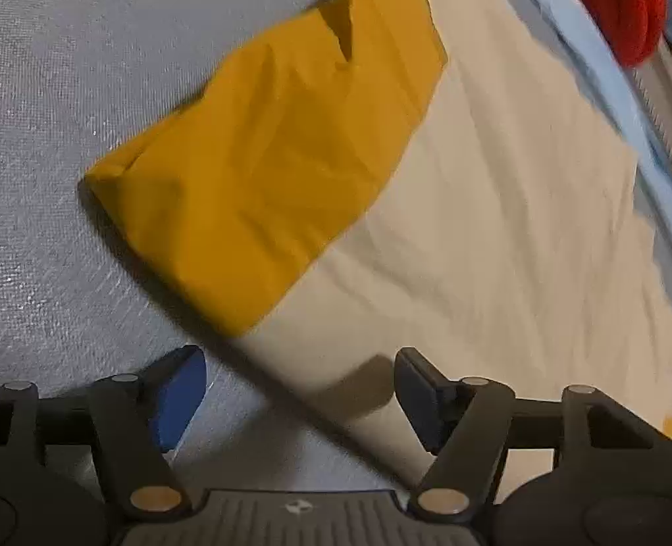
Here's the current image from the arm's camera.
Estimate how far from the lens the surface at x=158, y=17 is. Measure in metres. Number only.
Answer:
0.198
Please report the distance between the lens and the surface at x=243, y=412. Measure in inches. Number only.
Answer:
7.6
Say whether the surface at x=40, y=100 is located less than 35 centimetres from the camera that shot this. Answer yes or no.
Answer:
Yes
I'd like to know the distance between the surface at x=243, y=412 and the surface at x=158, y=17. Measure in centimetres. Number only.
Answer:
18.1
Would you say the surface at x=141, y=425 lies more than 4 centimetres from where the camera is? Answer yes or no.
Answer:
Yes
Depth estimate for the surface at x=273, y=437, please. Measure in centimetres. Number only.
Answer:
19.9
